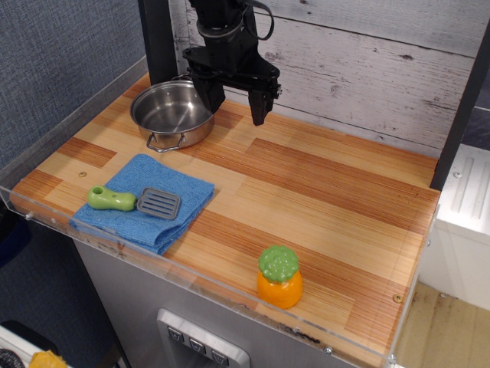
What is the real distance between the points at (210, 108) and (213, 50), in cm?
8.3
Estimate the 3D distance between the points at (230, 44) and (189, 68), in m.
0.078
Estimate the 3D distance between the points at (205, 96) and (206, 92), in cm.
0.7
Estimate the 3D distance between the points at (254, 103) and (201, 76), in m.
0.061
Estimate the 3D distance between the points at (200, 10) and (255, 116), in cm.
11.8
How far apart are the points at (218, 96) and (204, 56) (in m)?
0.057
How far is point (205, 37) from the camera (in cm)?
39.4
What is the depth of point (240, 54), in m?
0.420
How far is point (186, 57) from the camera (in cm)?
44.9
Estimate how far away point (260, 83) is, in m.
0.428
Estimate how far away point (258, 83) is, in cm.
42.9
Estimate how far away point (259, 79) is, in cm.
43.1
